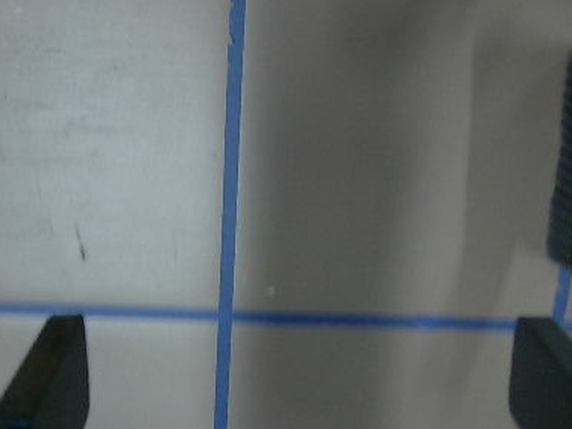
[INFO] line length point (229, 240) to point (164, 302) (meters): 0.07
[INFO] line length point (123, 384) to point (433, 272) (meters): 0.24
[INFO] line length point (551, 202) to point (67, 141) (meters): 0.33
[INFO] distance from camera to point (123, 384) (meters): 0.53
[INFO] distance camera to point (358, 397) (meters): 0.54
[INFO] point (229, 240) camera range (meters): 0.50
